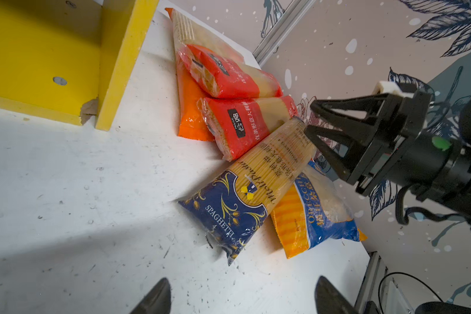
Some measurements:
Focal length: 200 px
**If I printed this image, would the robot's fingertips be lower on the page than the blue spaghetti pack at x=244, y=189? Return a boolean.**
True.

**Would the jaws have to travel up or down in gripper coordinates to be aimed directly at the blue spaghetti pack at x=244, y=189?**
Go down.

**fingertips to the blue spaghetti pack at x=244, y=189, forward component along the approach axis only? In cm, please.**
I'd say 14 centimeters.

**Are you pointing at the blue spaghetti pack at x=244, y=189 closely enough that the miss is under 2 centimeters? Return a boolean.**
false

